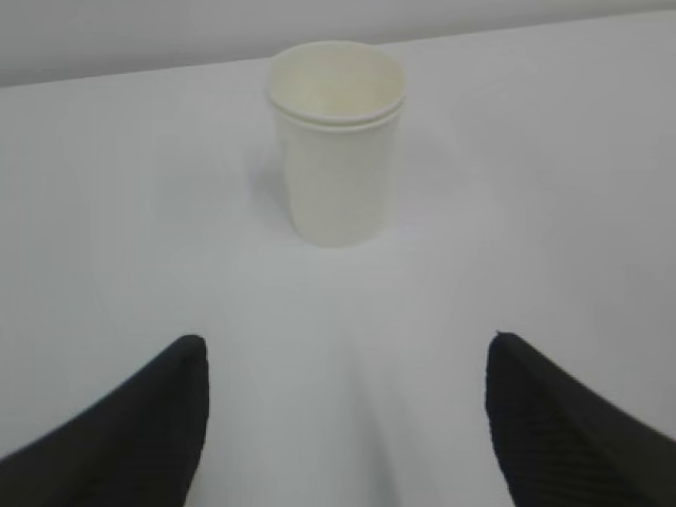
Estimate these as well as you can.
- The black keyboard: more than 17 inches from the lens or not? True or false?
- I can't answer that: there isn't a black keyboard in the photo.
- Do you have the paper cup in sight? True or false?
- true
